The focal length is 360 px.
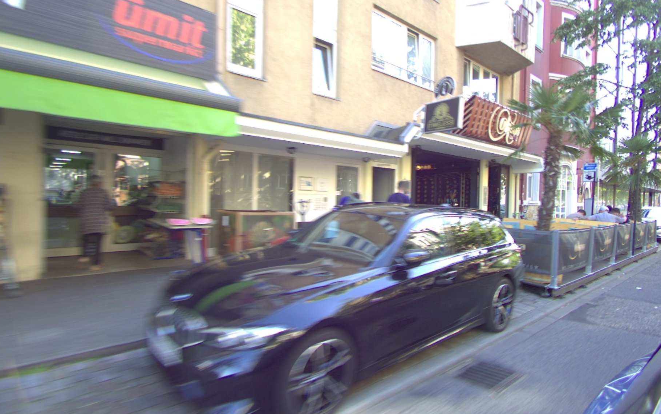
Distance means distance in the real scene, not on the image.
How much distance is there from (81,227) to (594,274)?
922cm

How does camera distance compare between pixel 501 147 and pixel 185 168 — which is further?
pixel 501 147

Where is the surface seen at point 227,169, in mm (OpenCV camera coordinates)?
(-2547, -899, 8909)

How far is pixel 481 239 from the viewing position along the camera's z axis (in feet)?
14.0

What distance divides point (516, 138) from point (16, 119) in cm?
1337

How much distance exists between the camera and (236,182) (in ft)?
29.8

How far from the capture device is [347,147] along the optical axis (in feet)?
25.5

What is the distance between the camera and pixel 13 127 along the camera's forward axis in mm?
5053

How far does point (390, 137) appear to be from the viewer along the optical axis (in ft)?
27.9

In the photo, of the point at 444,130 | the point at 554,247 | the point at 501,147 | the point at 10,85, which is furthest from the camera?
the point at 501,147

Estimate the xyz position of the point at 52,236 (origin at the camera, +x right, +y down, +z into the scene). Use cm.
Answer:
(-529, 54, 681)

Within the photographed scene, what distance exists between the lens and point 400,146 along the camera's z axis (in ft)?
28.9

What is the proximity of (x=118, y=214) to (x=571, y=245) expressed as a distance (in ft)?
28.6

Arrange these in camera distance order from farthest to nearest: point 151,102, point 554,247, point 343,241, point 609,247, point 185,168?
point 609,247 > point 185,168 > point 554,247 > point 343,241 > point 151,102

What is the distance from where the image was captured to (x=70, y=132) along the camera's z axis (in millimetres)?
7009

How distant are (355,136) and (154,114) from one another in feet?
14.8

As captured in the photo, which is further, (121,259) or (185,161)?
(185,161)

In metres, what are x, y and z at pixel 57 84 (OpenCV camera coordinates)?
(-2.71, -1.17, 3.54)

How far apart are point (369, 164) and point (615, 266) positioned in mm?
6091

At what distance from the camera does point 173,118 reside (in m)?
4.26

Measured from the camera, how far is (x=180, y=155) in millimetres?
7580

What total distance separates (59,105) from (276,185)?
6381 millimetres

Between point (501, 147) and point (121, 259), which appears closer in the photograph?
point (121, 259)
